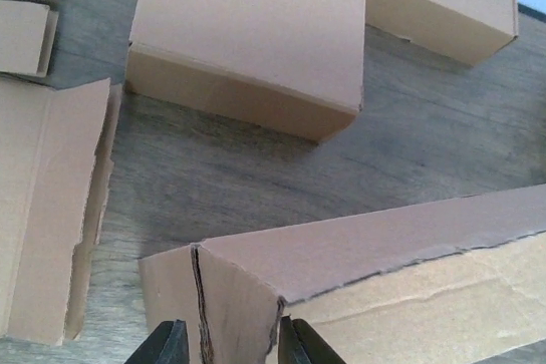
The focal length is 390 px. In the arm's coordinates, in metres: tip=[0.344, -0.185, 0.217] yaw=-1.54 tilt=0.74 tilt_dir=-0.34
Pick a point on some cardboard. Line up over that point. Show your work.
Cardboard: pixel (419, 292)
Where the gripper would land: (234, 343)
Error right in the image ≈ 0.080 m
Error up in the image ≈ 0.013 m
Image right, in the arm's axes = (cos(yaw), sin(yaw)) = (cos(-1.54), sin(-1.54)) = (0.031, -1.000)
Image up, in the arm's axes = (-sin(yaw), cos(yaw)) = (1.000, 0.031)
Move = error right · image right + error up · image up = 0.080 · (0.031, -1.000) + 0.013 · (1.000, 0.031) = (0.015, -0.080) m
Goal = tip + move = (0.344, -0.185) + (0.015, -0.080) = (0.359, -0.265) m
Distance to move = √(0.015² + (-0.080)²) = 0.081 m
Lined up before the move (within 0.02 m)? 0.081 ≥ 0.02, so no
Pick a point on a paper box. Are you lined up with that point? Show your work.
Paper box: pixel (253, 40)
Where the gripper would land: (234, 343)
Error right in the image ≈ 0.063 m
Error up in the image ≈ 0.197 m
Image right, in the arm's axes = (cos(yaw), sin(yaw)) = (cos(-1.54), sin(-1.54)) = (0.031, -1.000)
Image up, in the arm's axes = (-sin(yaw), cos(yaw)) = (1.000, 0.031)
Move = error right · image right + error up · image up = 0.063 · (0.031, -1.000) + 0.197 · (1.000, 0.031) = (0.199, -0.057) m
Goal = tip + move = (0.344, -0.185) + (0.199, -0.057) = (0.543, -0.242) m
Distance to move = √(0.199² + (-0.057)²) = 0.207 m
Lined up (within 0.02 m)? 0.207 ≥ 0.02, so no
